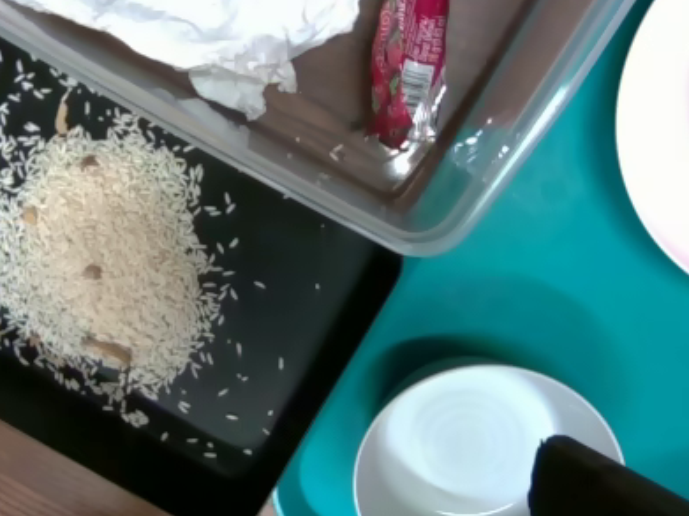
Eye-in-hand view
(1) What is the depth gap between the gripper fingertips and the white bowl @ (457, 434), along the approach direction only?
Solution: 160 millimeters
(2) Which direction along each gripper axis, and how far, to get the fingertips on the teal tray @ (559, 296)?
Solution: 150 millimeters right; 76 millimeters down; 181 millimeters forward
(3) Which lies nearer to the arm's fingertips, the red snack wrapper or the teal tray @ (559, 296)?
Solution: the red snack wrapper
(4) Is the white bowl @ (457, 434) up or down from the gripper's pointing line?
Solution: down
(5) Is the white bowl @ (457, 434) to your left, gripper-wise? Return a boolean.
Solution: false
